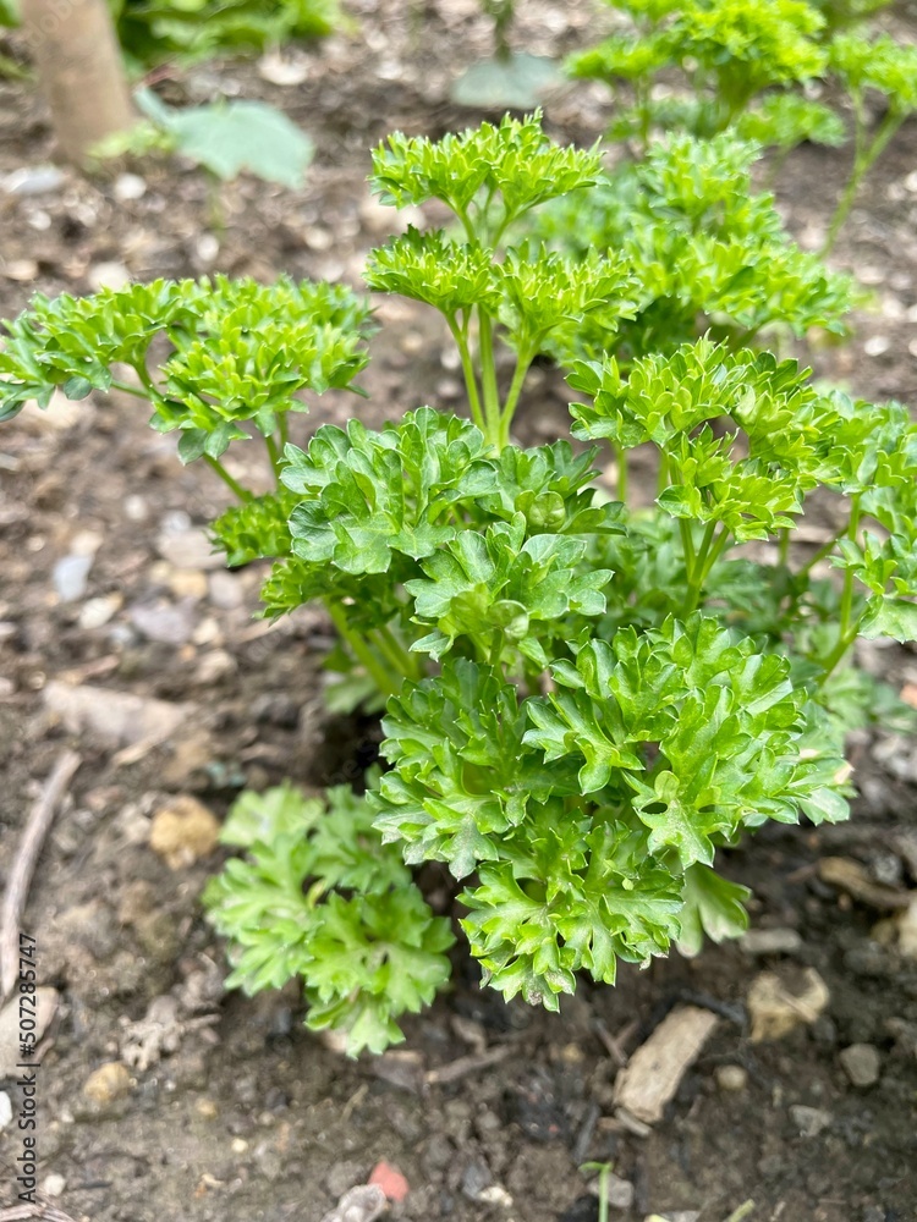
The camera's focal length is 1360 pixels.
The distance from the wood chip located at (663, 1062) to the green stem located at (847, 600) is 14.2 centimeters.
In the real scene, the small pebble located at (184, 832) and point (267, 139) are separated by 33.3 centimeters, point to point.
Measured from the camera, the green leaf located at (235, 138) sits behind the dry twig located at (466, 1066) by 21.3 centimeters.
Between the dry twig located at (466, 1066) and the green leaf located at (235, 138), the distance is 41.4 centimeters.
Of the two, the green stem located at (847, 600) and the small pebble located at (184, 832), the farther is the small pebble.
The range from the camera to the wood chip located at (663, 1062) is 38.9 centimeters.
